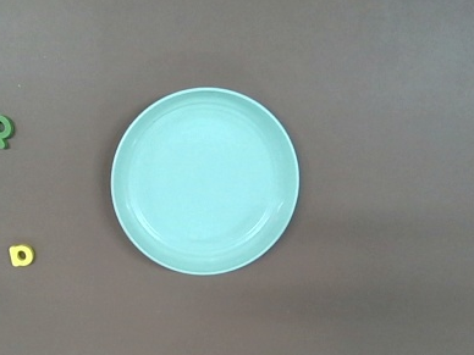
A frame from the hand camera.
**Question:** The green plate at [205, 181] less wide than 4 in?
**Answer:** no

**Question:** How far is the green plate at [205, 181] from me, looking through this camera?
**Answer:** 20.4 in

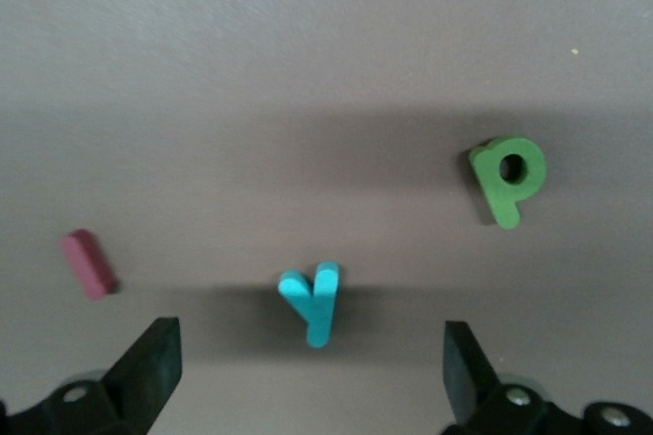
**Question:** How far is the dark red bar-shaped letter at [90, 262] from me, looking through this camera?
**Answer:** 6.9 in

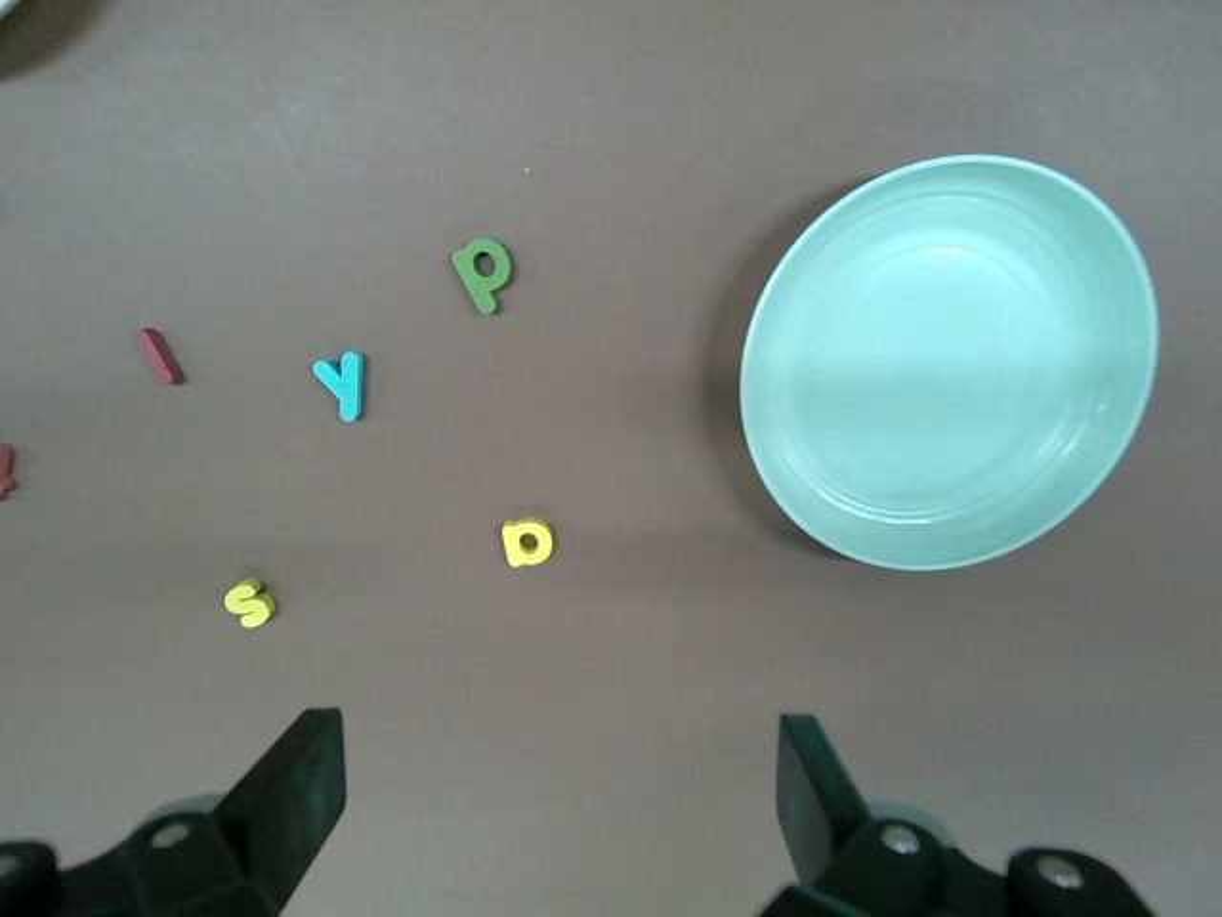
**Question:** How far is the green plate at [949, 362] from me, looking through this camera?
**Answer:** 14.4 in

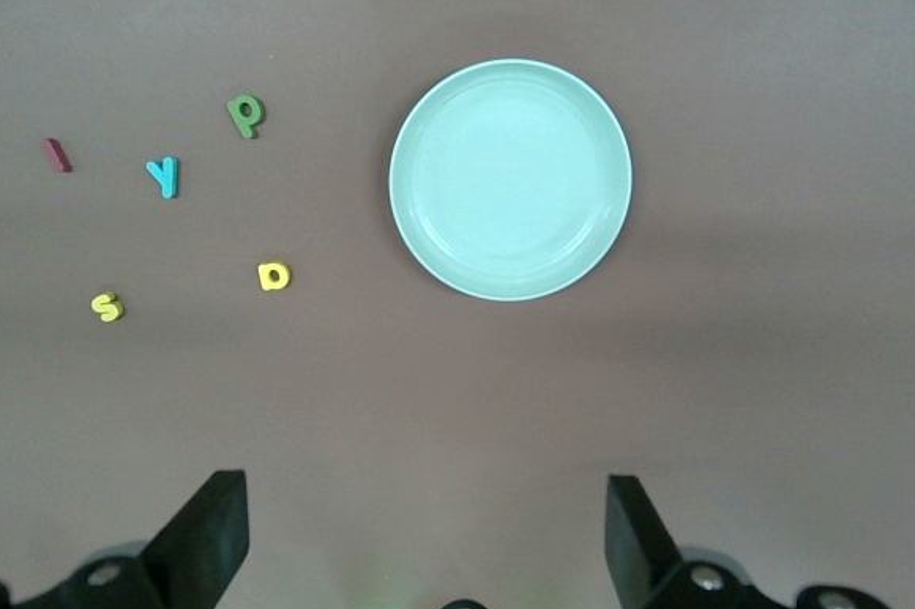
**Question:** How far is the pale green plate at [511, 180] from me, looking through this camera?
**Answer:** 20.4 in

